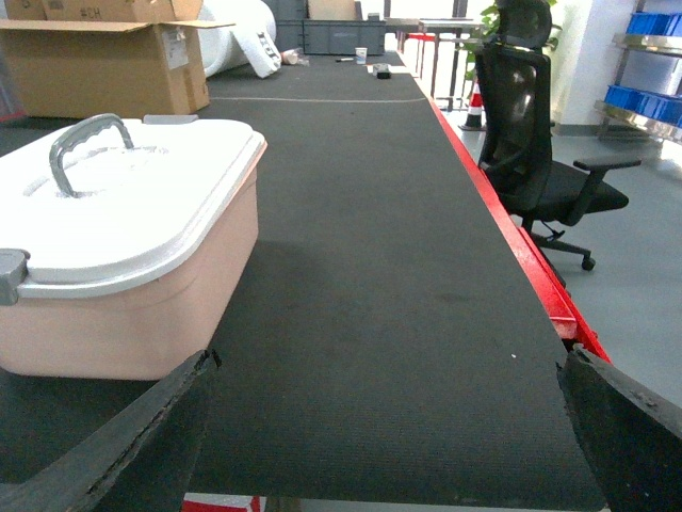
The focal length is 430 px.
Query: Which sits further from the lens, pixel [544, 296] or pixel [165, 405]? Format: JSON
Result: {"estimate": "pixel [544, 296]"}
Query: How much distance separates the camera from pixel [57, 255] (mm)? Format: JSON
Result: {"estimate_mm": 270}
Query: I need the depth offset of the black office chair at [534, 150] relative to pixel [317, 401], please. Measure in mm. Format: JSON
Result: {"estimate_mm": 1240}
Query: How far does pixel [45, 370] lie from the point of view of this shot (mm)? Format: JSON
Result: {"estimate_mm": 362}
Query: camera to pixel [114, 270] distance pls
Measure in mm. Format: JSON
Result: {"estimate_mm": 265}
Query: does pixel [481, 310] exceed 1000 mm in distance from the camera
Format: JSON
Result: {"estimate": false}
